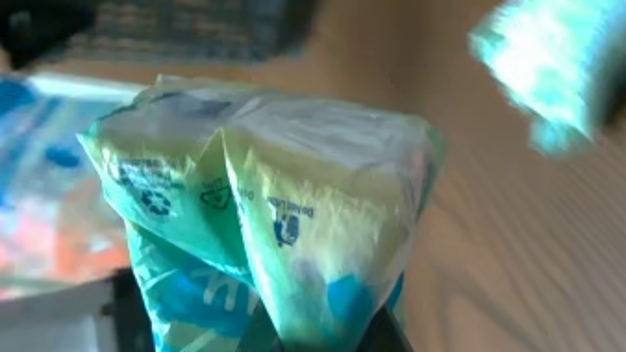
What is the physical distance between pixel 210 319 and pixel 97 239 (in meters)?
1.108

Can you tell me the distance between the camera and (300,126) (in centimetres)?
9.9

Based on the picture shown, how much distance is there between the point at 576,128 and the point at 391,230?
0.183m

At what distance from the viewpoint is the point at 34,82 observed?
0.974 m

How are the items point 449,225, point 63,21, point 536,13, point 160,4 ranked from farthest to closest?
1. point 160,4
2. point 63,21
3. point 449,225
4. point 536,13

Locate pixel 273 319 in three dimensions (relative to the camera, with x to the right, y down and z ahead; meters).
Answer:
(-0.005, 0.019, 0.083)

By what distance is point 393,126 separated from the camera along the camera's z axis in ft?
0.325

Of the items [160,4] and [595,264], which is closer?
[595,264]

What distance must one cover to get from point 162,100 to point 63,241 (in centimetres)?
112.2

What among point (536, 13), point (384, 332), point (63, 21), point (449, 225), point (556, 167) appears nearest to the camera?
point (384, 332)

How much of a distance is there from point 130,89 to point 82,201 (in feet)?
0.789

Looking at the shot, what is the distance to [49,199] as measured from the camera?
108.2 centimetres

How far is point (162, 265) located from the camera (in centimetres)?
11.2

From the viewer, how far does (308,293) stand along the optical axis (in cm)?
8.1

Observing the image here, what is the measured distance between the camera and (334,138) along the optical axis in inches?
3.74

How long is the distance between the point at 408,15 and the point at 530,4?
0.179 metres

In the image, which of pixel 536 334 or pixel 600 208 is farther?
pixel 536 334

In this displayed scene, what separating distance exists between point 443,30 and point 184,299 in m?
0.304

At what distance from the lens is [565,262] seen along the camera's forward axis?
0.261m

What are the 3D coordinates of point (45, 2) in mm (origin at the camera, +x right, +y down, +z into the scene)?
(-211, -137, 461)

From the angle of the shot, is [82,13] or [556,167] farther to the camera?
[82,13]

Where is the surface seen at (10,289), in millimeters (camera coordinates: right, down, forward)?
(-588, 220, 1177)

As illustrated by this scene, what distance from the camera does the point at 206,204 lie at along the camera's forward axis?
0.101 metres
